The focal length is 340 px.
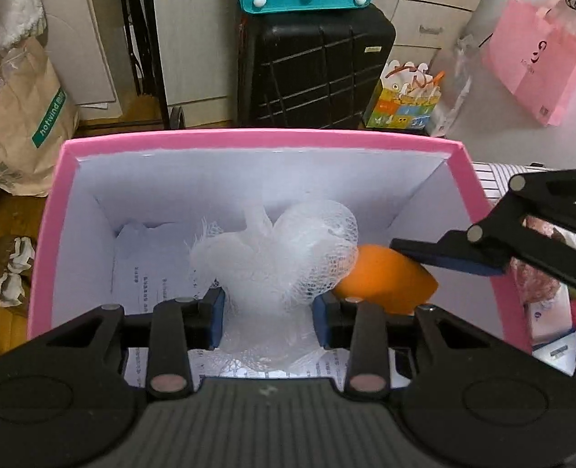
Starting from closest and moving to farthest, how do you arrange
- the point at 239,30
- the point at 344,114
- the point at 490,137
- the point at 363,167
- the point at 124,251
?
the point at 363,167 < the point at 124,251 < the point at 239,30 < the point at 344,114 < the point at 490,137

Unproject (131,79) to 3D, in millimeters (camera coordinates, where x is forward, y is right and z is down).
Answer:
(1035, -558, -551)

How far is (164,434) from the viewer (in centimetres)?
4.4

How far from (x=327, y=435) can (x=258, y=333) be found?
0.299 feet

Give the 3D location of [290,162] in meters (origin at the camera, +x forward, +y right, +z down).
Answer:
(0.164, 0.002, -0.035)

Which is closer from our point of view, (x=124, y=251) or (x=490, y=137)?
(x=124, y=251)

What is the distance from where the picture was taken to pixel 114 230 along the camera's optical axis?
19.9 centimetres

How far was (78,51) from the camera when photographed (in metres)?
0.739

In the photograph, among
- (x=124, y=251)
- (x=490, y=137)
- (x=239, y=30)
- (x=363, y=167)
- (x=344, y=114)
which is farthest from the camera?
(x=490, y=137)

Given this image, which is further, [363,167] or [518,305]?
[363,167]

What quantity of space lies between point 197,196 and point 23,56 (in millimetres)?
757

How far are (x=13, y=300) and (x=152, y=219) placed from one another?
855 mm

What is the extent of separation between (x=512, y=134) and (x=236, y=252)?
1.104m

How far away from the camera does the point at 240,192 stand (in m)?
0.183

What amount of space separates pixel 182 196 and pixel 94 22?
2.877 ft

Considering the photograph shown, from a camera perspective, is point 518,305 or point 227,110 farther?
point 227,110

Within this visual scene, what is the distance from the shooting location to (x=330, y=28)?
605mm

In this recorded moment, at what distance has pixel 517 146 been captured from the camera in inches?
34.55

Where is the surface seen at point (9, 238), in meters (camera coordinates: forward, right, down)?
(0.764, -0.827, 0.033)

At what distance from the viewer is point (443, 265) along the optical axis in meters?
0.139

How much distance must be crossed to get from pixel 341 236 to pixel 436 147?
0.074m

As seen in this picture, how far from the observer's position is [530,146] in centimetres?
82.0

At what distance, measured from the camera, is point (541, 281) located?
0.739 ft
